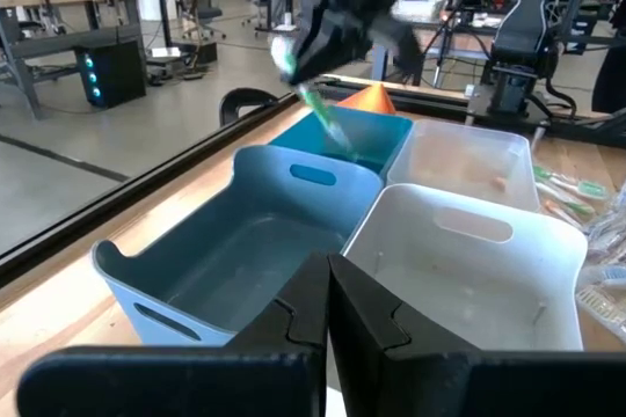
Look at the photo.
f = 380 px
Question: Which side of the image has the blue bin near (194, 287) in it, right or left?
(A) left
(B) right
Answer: (A)

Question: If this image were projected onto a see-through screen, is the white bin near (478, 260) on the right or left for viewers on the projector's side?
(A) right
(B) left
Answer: (A)

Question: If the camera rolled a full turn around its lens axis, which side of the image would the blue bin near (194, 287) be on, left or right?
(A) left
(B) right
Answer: (A)

